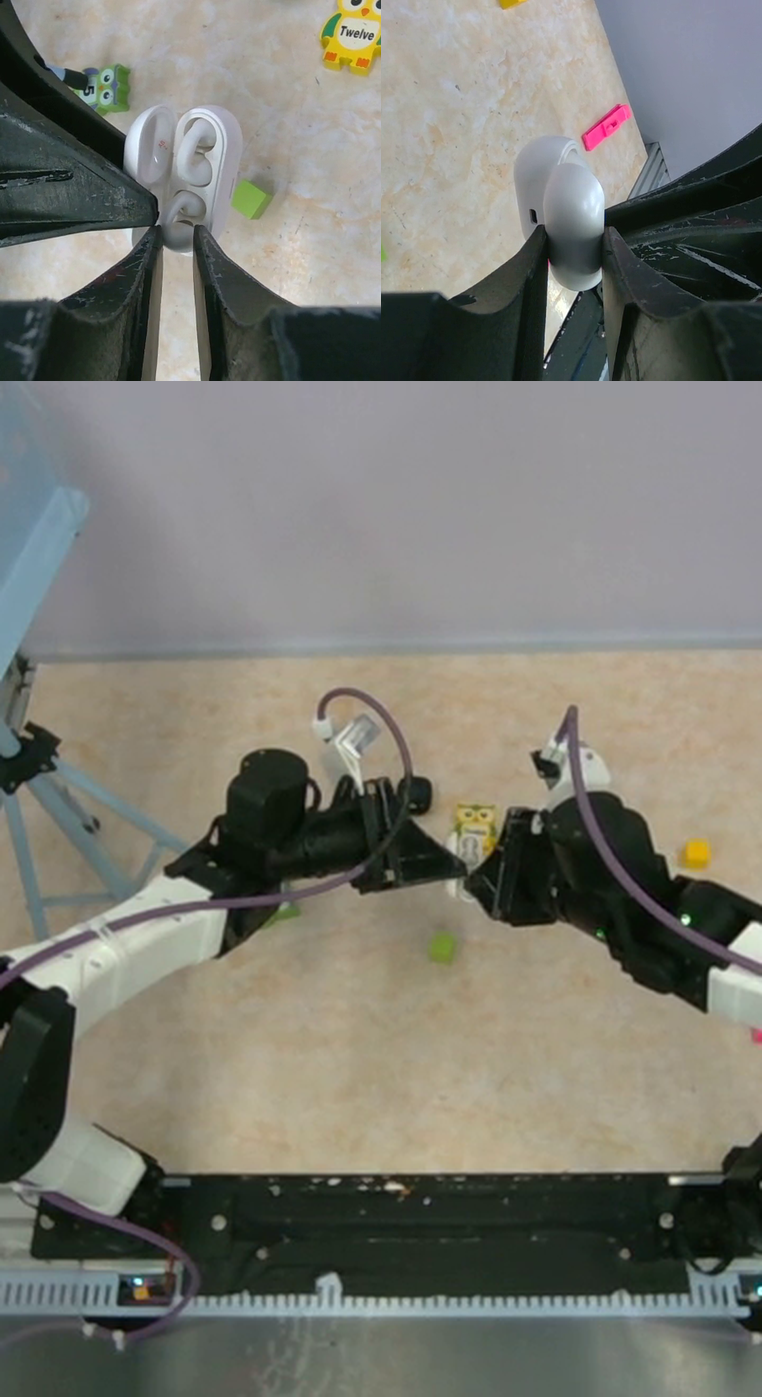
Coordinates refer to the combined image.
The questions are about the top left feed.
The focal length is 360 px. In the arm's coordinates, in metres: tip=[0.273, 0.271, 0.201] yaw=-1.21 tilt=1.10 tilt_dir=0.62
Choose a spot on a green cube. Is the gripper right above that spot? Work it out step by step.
Green cube: pixel (251, 198)
Going straight down, the gripper lands at: (182, 232)
Offset right in the image ~ -0.016 m (measured in the arm's xy plane; from this camera angle, the point appears right of the landing spot)
Offset up in the image ~ 0.034 m
Image right, in the arm's axes = (cos(yaw), sin(yaw)) = (cos(-1.21), sin(-1.21)) = (0.353, -0.936)
Image up, in the arm's axes = (-sin(yaw), cos(yaw)) = (0.936, 0.353)
Move = offset right * image right + offset up * image up = -0.016 * (0.353, -0.936) + 0.034 * (0.936, 0.353) = (0.026, 0.027) m
Goal = tip + move = (0.273, 0.271) + (0.026, 0.027) = (0.299, 0.298) m
Distance to move = sqrt(0.026**2 + 0.027**2) = 0.037 m
Lined up (within 0.02 m)? 0.037 >= 0.02, so no
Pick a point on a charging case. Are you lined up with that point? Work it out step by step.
Charging case: pixel (213, 158)
Going straight down, the gripper lands at: (182, 232)
Offset right in the image ~ 0.017 m
Offset up in the image ~ 0.029 m
Image right, in the arm's axes = (cos(yaw), sin(yaw)) = (cos(-1.21), sin(-1.21)) = (0.353, -0.936)
Image up, in the arm's axes = (-sin(yaw), cos(yaw)) = (0.936, 0.353)
Move = offset right * image right + offset up * image up = 0.017 * (0.353, -0.936) + 0.029 * (0.936, 0.353) = (0.033, -0.006) m
Goal = tip + move = (0.273, 0.271) + (0.033, -0.006) = (0.306, 0.265) m
Distance to move = sqrt(0.033**2 + (-0.006)**2) = 0.034 m
Lined up (within 0.02 m)? 0.034 >= 0.02, so no
